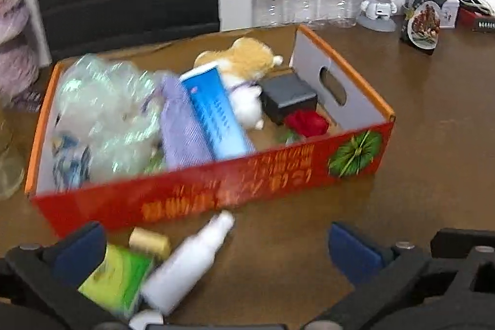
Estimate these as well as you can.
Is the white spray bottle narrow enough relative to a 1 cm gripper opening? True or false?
false

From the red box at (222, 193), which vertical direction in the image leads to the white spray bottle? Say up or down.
down

